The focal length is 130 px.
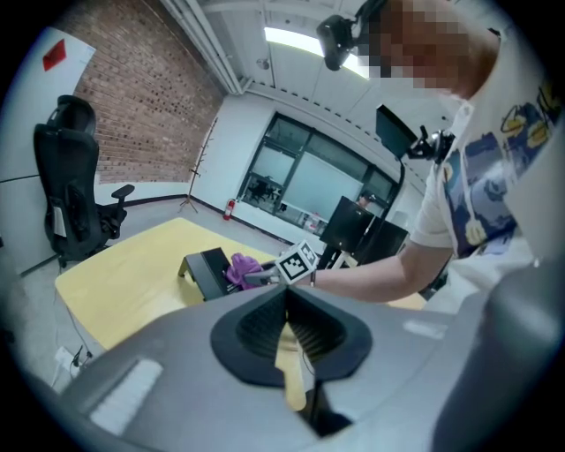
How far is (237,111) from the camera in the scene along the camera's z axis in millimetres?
2125

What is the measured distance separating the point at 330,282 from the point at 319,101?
288.2 centimetres

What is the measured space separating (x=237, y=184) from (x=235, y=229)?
88.5 cm

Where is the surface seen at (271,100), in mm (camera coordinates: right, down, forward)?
(-211, -2448, 2069)

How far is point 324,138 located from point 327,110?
60.8 centimetres

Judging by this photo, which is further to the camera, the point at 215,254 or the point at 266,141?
the point at 266,141

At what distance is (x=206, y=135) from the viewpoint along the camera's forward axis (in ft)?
7.234

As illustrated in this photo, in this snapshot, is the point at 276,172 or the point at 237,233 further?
the point at 276,172

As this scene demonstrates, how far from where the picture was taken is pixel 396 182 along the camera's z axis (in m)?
2.723

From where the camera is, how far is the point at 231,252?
1.764 ft

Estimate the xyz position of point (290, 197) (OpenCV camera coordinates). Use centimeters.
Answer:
(16.8, -57.1, 281.5)

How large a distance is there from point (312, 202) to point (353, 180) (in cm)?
110.4

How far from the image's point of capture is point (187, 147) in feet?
6.327

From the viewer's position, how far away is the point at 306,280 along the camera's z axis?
0.963ft

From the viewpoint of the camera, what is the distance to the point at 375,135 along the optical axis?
1.995 m

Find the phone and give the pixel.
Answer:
(205, 268)

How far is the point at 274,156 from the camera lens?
263.7cm

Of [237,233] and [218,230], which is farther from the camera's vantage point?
[237,233]
